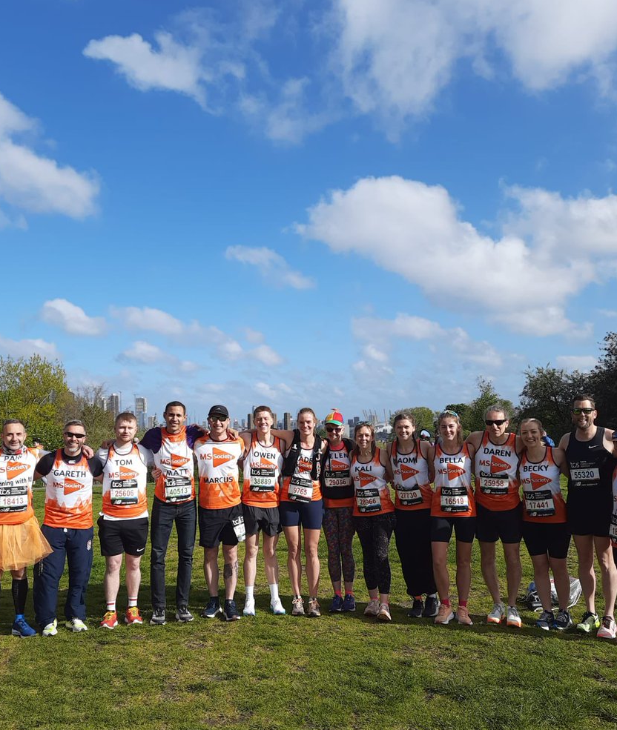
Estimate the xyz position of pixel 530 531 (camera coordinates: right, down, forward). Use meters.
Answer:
(2.17, 1.63, 6.31)

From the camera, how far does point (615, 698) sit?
4.68m

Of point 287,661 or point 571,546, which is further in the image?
point 571,546

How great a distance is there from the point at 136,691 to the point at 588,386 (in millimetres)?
39313

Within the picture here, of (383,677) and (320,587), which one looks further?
(320,587)

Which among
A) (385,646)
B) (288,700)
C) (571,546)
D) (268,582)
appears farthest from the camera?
(571,546)

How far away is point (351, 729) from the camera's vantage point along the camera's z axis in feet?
13.7

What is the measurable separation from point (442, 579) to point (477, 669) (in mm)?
1290

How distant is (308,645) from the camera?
566 cm

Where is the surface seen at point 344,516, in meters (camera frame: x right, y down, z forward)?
(0.37, 1.59, 6.68)

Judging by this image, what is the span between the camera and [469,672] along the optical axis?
16.8ft

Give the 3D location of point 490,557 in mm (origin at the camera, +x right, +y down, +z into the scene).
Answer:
(1832, 1946, 6494)

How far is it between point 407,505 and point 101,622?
3280 millimetres

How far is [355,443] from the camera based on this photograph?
22.4 feet

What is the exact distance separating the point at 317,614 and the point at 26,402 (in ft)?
127

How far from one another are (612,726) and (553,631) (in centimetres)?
196

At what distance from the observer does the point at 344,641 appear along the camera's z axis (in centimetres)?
580

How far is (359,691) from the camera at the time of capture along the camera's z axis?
4725 mm

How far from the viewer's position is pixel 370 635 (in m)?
5.98

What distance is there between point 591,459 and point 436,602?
2.14 metres

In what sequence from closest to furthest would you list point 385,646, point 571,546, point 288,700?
point 288,700 → point 385,646 → point 571,546

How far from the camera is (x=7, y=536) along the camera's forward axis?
580 cm
